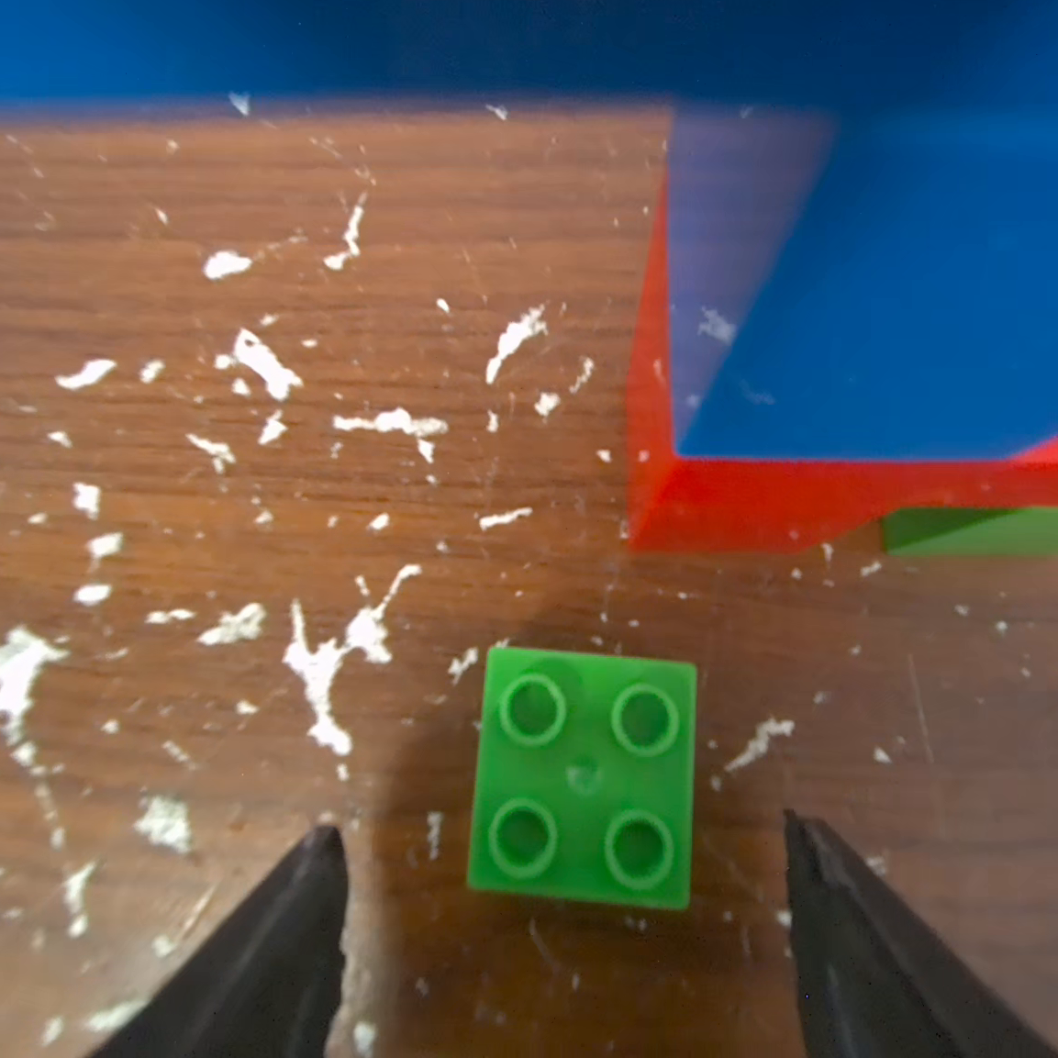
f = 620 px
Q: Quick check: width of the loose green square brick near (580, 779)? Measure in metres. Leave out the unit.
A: 0.031
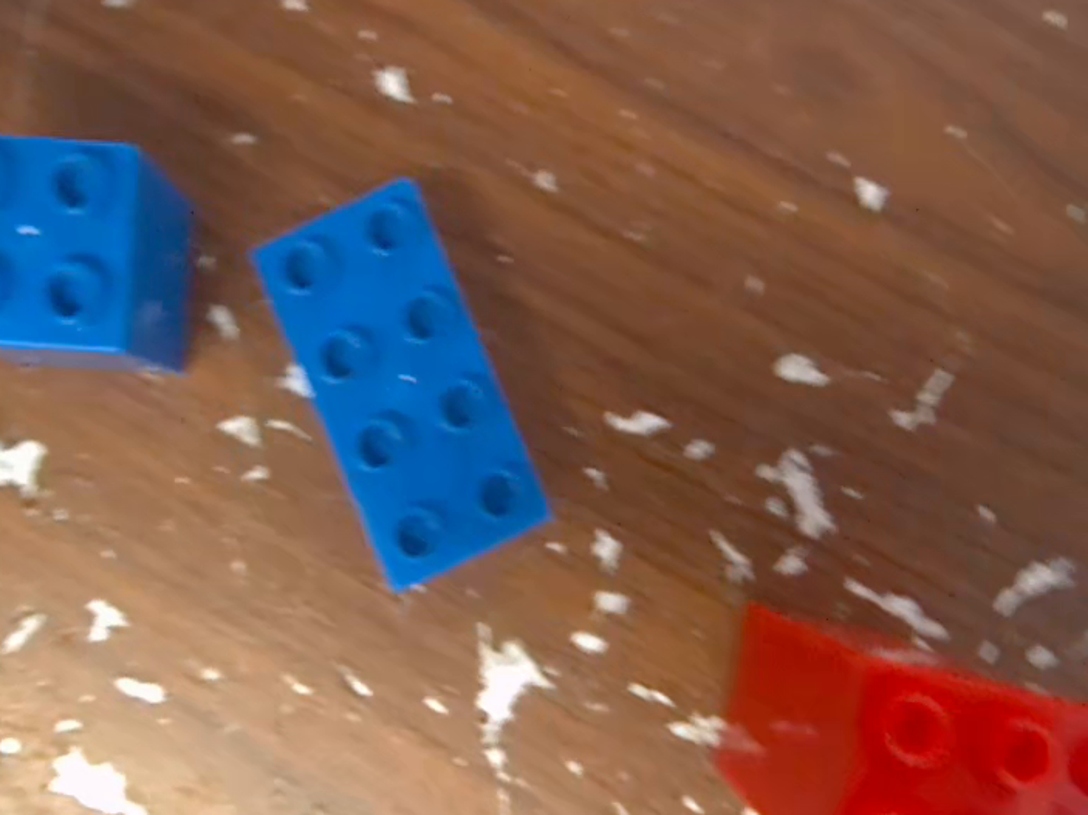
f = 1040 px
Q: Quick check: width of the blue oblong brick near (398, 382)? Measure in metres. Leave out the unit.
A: 0.032
